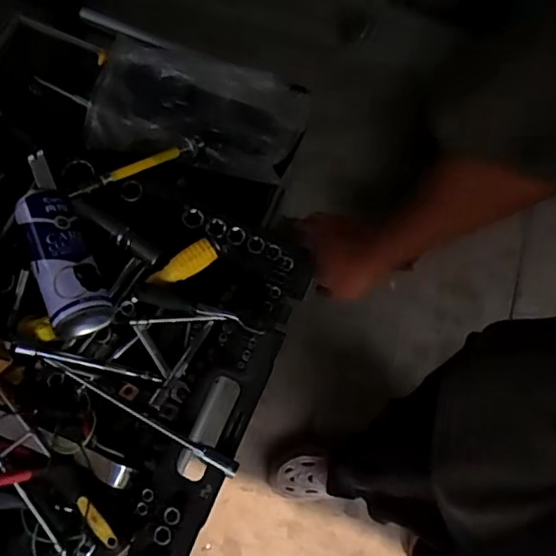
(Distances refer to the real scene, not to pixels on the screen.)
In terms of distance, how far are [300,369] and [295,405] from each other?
0.089 metres

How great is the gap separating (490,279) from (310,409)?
56.0 cm

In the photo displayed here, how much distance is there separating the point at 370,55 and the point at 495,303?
93.3cm

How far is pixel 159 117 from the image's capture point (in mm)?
736

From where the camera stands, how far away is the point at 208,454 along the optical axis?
59.4 centimetres

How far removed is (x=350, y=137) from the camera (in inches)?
60.17

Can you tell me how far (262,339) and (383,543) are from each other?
0.932m

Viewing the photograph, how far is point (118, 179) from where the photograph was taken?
0.666 metres

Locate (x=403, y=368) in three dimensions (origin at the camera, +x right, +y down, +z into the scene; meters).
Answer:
(0.315, 0.226, 1.500)

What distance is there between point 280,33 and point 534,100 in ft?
2.532

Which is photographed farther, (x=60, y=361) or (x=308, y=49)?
(x=308, y=49)

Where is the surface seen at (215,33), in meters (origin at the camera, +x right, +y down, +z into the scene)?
(-0.192, -0.761, 1.733)

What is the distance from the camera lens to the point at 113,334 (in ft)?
2.060

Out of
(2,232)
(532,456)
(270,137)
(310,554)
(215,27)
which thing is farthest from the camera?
(215,27)

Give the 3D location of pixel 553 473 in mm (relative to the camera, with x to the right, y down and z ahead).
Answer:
(195, 138, 436)

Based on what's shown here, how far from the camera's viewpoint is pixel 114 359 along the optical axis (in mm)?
617

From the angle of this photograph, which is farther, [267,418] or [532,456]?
[267,418]

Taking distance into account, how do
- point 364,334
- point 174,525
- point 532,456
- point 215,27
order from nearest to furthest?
point 532,456 < point 174,525 < point 364,334 < point 215,27

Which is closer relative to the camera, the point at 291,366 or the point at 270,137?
the point at 270,137

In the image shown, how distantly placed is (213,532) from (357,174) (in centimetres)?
97.6

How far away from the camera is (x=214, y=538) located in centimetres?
132.3

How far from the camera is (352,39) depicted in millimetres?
1854

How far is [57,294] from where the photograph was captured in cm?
55.6
